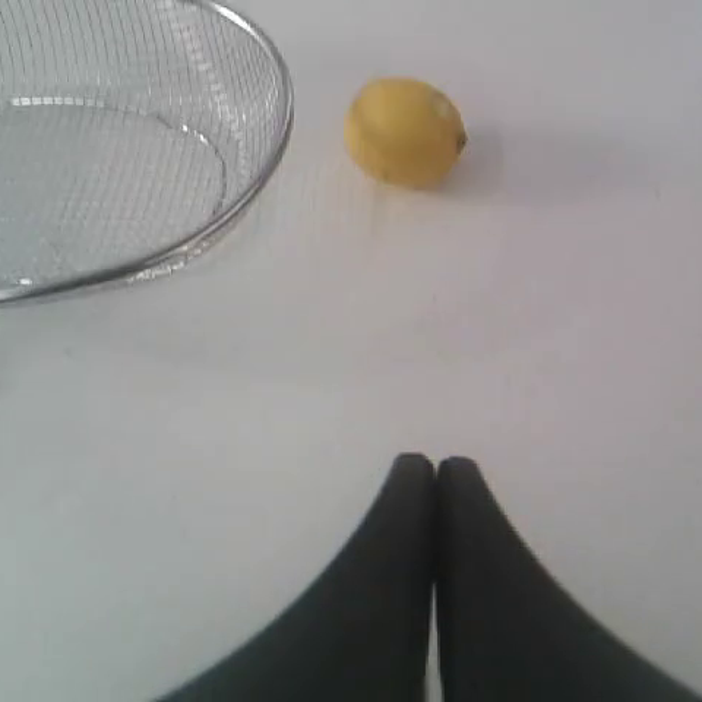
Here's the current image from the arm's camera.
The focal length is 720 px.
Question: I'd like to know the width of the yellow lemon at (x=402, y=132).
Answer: 6.6 cm

